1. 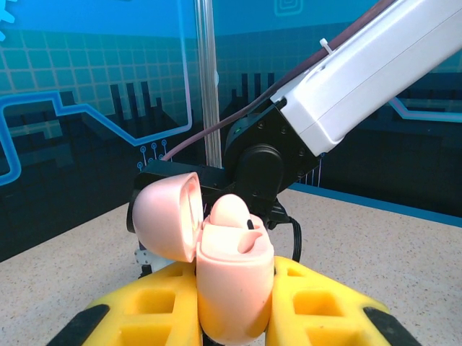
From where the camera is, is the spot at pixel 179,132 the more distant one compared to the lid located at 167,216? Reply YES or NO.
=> YES
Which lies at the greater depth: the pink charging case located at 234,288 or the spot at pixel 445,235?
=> the spot at pixel 445,235
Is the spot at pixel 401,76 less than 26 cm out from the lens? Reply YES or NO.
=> YES
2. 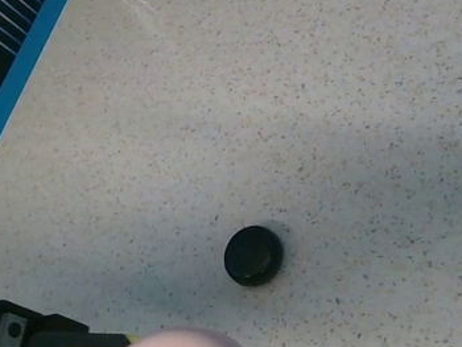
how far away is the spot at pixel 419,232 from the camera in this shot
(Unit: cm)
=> 36.3 cm
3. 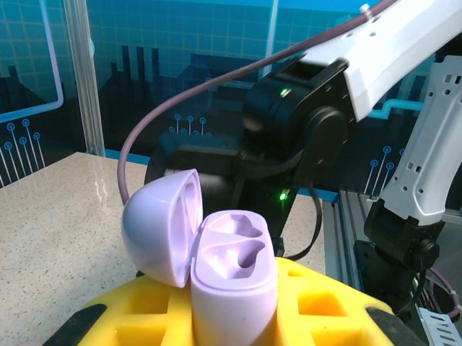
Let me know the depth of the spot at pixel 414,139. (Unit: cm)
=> 34.8 cm
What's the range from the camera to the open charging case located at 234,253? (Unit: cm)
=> 7.2 cm
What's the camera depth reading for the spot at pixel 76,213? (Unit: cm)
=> 56.0 cm
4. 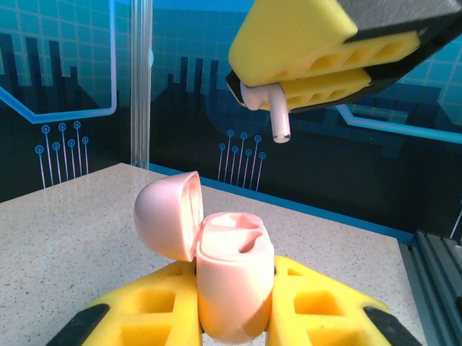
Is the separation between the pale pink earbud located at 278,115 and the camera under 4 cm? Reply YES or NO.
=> NO
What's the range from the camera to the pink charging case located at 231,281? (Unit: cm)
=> 6.5 cm
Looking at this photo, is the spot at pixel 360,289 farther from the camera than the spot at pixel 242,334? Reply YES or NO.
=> YES
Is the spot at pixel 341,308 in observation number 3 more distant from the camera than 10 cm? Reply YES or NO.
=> NO
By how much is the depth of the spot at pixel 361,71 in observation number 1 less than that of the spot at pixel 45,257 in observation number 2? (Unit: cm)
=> 34.9 cm
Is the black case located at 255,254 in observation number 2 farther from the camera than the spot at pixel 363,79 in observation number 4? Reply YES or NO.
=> YES
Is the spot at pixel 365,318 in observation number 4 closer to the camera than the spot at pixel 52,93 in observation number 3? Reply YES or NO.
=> YES
